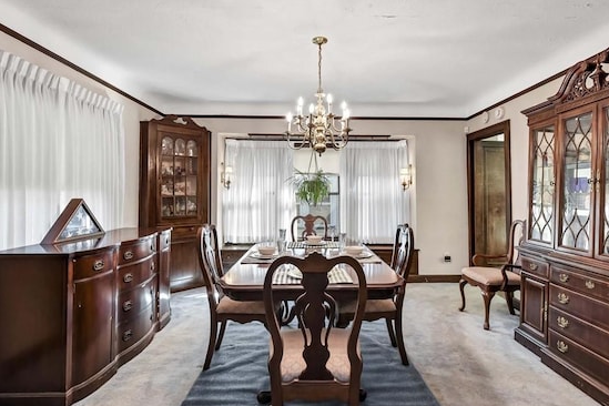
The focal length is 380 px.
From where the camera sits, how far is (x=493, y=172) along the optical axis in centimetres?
548

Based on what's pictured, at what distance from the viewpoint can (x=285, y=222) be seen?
5638 mm

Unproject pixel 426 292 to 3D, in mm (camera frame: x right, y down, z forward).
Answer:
(1593, 1160, 4924)

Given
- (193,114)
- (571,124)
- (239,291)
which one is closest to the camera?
(239,291)

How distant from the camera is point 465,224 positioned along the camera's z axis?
545 cm

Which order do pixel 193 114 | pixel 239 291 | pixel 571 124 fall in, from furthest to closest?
1. pixel 193 114
2. pixel 571 124
3. pixel 239 291

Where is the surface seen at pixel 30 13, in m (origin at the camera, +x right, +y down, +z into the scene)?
(-1.91, -1.32, 2.67)

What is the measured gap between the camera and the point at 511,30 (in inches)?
112

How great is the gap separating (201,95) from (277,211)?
1918 mm

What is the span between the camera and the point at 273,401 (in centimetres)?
190

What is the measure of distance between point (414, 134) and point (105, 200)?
404cm

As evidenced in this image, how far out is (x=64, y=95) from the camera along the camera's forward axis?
10.1 feet

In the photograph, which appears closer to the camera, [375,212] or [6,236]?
[6,236]

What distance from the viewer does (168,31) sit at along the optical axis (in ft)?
9.73

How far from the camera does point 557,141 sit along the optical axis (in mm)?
2852

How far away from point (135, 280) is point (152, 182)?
1.87 metres

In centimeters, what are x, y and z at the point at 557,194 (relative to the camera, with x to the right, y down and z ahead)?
(194, -6, 284)

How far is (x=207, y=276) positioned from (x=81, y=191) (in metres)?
1.47

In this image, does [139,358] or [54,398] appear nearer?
[54,398]

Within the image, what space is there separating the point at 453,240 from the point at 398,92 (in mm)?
2297

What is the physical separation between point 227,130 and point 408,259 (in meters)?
3.50

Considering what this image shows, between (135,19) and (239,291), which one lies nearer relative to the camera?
(239,291)

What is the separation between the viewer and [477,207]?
5.39 metres
